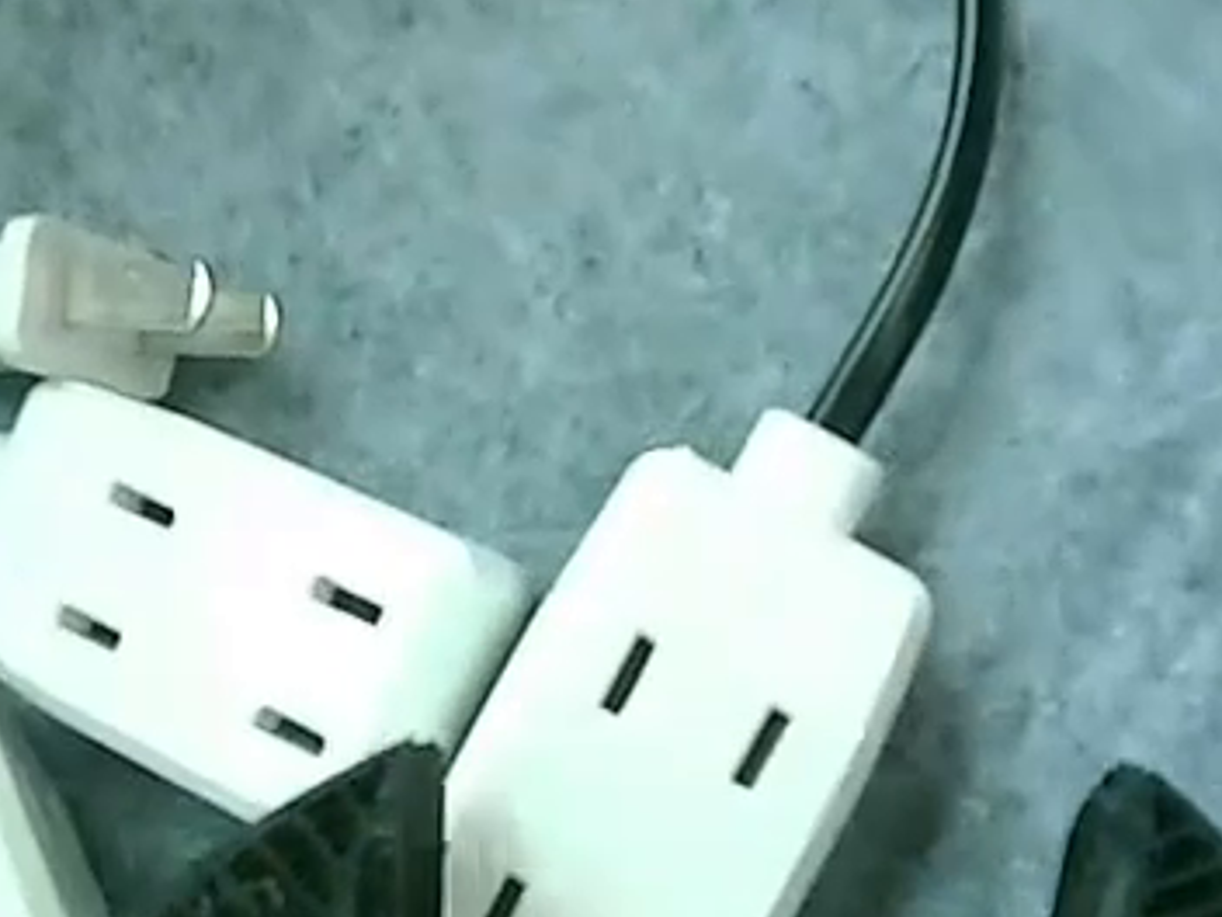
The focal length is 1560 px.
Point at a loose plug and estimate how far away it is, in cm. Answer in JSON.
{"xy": [60, 300], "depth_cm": 16.2}
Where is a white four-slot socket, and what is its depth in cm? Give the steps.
Location: (689, 755)
Endpoints: (513, 657), (839, 833)
Apparent size = √((839 − 513)² + (833 − 657)²) = 370 px
Physical size ≈ 3.4 cm
Depth = focal length × physical size ÷ apparent size = 1560 × 3.4 ÷ 370 = 14.3 cm
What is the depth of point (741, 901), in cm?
14.0
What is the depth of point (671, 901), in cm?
14.0
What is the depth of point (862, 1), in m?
0.177
